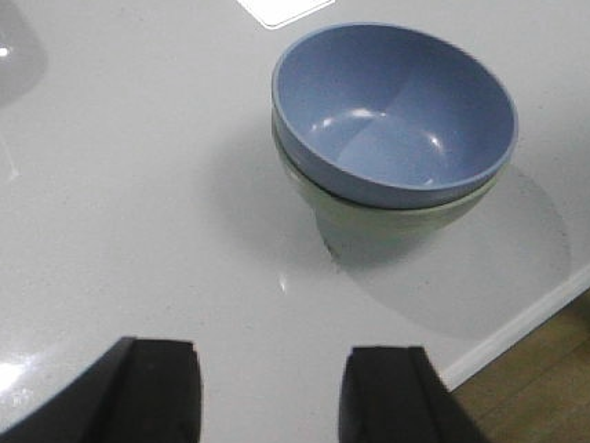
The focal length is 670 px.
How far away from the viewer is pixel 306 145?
1.077 ft

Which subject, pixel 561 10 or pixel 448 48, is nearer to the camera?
pixel 448 48

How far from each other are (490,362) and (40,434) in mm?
308

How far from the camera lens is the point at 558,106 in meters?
0.469

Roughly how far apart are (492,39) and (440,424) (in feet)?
1.535

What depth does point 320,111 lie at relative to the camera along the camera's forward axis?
1.359 ft

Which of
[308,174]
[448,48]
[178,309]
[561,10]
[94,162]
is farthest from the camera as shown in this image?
[561,10]

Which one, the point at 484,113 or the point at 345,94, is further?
the point at 345,94

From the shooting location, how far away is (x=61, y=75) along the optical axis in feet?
1.609

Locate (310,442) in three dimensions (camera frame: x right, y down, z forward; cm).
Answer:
(0.8, 10.7, 32.8)

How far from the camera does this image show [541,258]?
0.394 meters

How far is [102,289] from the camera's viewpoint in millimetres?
380

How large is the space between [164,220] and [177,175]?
0.036 m

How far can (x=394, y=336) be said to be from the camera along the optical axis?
0.363 metres

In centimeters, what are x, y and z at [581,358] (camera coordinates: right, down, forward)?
(49.8, 23.8, 119.6)

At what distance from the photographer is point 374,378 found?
0.340 ft

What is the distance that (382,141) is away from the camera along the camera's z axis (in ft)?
1.386

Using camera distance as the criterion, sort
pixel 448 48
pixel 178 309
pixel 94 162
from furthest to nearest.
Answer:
pixel 94 162
pixel 448 48
pixel 178 309

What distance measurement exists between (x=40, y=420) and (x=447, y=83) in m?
0.367

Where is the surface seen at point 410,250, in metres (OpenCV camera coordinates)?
(0.067, 0.017, 0.396)

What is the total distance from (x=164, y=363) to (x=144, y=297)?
27.8 centimetres

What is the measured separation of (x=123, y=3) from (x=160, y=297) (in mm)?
279
